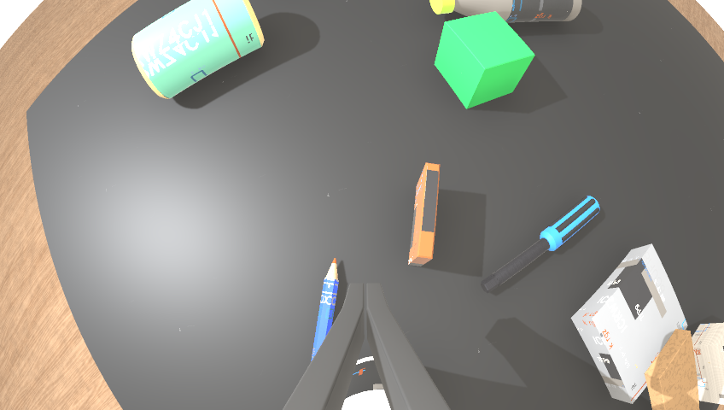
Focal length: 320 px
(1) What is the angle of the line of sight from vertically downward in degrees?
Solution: About 17°
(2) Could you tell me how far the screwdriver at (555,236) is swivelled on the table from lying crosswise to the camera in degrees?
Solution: About 29°
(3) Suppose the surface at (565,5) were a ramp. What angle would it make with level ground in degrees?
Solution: About 69°
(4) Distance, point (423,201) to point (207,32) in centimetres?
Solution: About 21.7 centimeters
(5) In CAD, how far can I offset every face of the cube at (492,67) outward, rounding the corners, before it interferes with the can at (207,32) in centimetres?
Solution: About 15.4 centimeters
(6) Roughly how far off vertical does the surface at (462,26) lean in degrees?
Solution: About 90°
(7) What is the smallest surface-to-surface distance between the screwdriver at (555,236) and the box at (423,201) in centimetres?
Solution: About 4.3 centimeters
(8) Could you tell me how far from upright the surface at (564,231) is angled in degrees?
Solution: About 84°
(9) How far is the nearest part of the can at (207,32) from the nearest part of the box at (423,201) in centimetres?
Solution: About 18.3 centimeters
